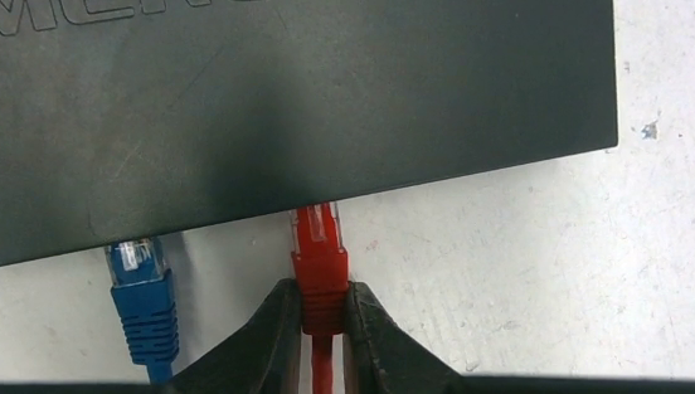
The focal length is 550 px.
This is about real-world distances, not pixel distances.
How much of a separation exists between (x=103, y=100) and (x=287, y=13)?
1.60 inches

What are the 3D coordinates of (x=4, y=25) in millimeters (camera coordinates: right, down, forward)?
(-65, -33, 103)

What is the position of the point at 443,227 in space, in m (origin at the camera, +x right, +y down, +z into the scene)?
(0.027, 0.009, 0.155)

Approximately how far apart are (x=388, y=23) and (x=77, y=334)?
0.366 ft

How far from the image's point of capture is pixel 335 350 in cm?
14.5

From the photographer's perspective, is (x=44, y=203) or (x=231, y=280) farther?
(x=231, y=280)

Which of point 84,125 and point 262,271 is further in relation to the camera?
point 262,271

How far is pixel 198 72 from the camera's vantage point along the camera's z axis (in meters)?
0.111

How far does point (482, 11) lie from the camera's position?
0.391 ft

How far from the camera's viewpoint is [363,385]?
8.1 cm

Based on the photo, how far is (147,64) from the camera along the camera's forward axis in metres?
0.109

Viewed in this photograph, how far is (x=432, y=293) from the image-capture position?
158 mm

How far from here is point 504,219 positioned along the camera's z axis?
0.158 metres

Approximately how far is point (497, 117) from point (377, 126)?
2.8 centimetres

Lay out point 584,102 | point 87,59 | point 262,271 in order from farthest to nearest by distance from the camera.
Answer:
point 262,271 > point 584,102 > point 87,59

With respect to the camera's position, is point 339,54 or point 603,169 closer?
point 339,54

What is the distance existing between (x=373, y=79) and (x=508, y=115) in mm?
32

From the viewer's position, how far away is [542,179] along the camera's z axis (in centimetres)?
15.7

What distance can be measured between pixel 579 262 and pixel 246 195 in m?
0.105

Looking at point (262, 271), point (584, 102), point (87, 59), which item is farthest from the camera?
point (262, 271)

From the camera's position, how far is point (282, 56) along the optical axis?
11.3cm

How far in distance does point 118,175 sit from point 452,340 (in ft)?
0.343

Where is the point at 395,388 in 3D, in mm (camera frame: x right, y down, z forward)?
(7, 27, 75)
